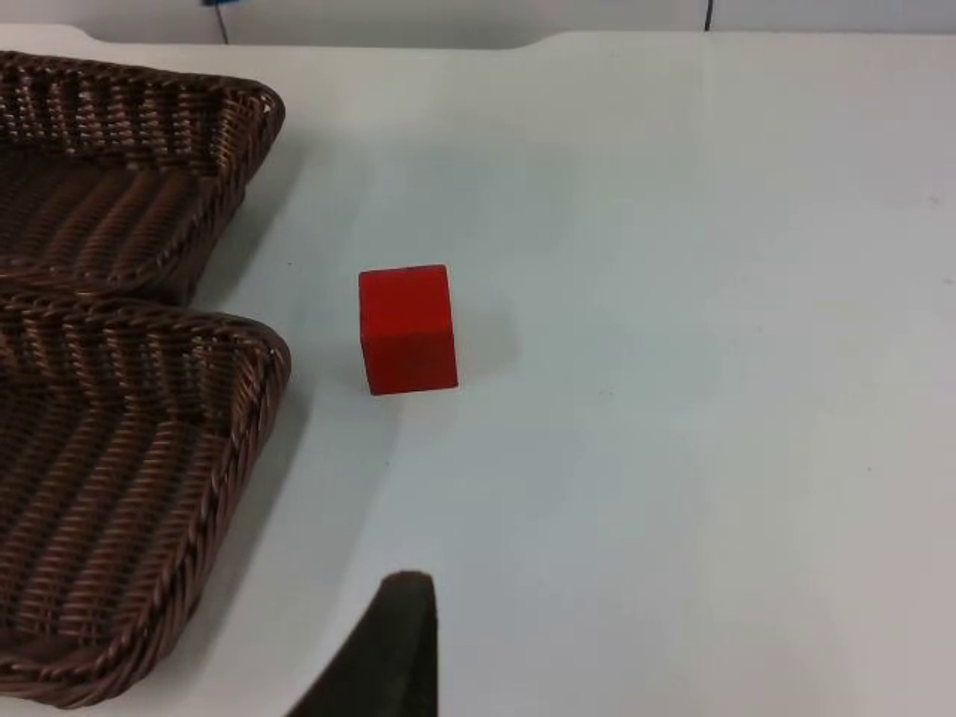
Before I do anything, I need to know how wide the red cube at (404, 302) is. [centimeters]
About 4.6 cm, judging by the image.

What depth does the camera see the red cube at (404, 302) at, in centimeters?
Roughly 47.5 cm.

